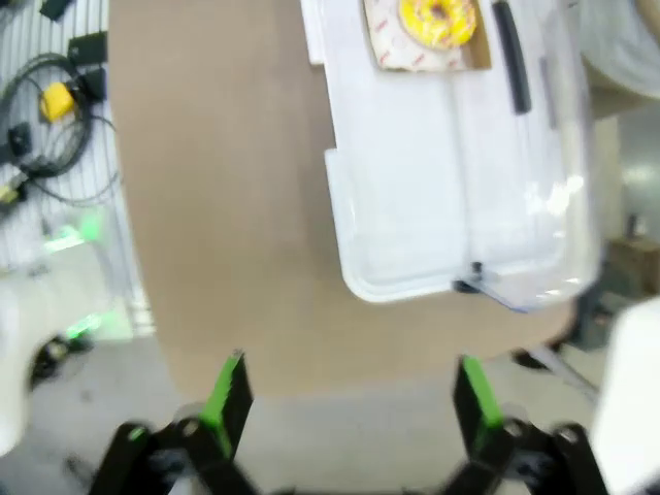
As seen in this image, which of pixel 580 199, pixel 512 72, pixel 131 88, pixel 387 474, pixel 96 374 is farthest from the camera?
pixel 387 474

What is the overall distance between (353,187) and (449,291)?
7.21 inches

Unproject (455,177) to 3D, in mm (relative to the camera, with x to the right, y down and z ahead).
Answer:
(150, -96, 429)

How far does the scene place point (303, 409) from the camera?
1588mm

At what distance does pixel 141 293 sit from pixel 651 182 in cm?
206.7

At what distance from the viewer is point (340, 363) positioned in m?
0.479

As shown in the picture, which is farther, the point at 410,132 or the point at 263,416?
the point at 263,416

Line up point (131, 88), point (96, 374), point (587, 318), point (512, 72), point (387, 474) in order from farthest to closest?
point (387, 474) → point (96, 374) → point (587, 318) → point (131, 88) → point (512, 72)

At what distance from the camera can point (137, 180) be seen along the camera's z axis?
41.4 cm

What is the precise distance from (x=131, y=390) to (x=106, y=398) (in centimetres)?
16.9

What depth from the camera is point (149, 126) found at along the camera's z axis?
1.314 feet

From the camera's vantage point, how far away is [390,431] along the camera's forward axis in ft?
5.355

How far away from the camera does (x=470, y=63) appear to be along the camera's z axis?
387 mm

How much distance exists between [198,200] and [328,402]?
54.26 inches

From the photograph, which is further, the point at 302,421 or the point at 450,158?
the point at 302,421

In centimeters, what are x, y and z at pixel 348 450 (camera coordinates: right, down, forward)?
(8.1, 92.9, 163.9)

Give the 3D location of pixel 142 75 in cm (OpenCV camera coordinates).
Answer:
(-23.3, -22.4, 38.5)

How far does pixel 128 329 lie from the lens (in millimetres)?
591

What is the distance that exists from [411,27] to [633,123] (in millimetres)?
1640

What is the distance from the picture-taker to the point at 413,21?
14.21 inches

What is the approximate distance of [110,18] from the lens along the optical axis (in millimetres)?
360

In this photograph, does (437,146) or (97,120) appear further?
(97,120)

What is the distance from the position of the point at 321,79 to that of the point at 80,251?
458 millimetres
